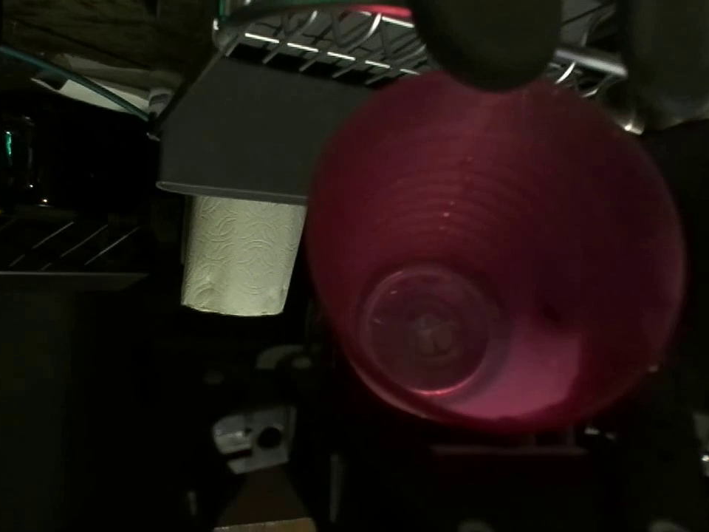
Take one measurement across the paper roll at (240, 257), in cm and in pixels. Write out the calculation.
Physical span ≈ 13.1 cm
Edge pixels: (185, 252), (294, 263)
Span in pixels = √((294 − 185)² + (263 − 252)²) = 110 px
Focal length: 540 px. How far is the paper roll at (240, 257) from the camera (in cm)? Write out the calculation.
Distance from the camera = focal length × physical span ÷ span in pixels = 540 × 13.1 ÷ 110 = 64.3 cm
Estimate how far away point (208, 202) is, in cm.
62.6
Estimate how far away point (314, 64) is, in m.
0.452
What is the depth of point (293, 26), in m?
0.389
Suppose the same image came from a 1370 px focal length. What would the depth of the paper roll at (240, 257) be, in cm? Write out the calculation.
Distance from the camera = focal length × physical span ÷ span in pixels = 1370 × 13.1 ÷ 110 = 163.2 cm
